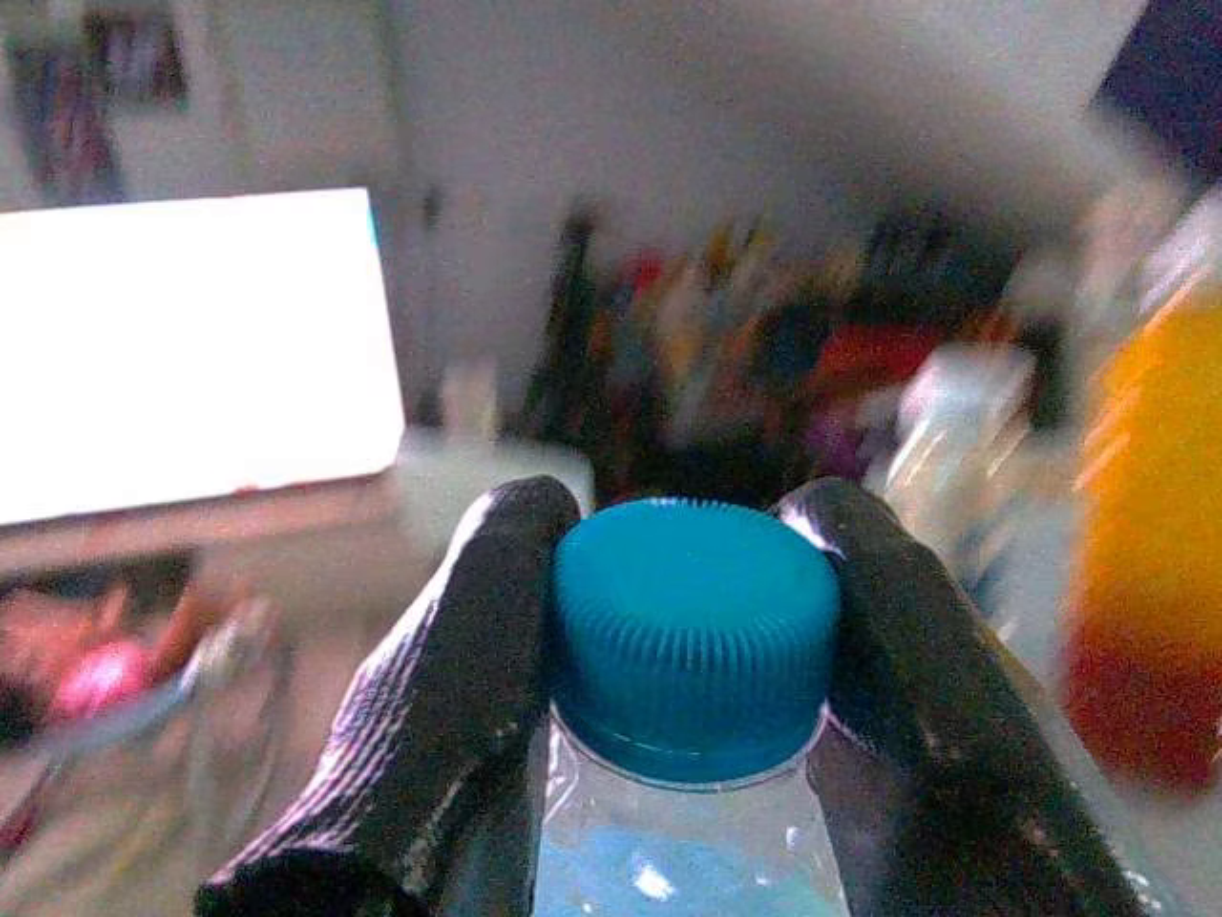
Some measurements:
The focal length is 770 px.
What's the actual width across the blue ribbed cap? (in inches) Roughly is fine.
1 inch

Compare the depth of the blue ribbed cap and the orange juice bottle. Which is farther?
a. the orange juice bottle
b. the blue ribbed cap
a.

